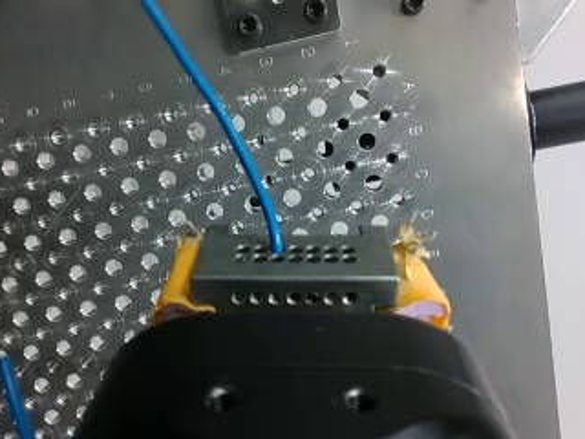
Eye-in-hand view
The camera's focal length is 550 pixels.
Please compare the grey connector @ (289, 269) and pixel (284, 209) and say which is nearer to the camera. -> Going with the grey connector @ (289, 269).
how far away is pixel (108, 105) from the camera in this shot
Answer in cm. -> Close to 27.1 cm.
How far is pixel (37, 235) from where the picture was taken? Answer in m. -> The depth is 0.291 m.
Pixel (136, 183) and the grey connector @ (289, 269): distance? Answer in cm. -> Around 18.5 cm.
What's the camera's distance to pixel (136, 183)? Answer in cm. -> Around 27.9 cm.
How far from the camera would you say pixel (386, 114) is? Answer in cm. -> Estimated at 25.7 cm.
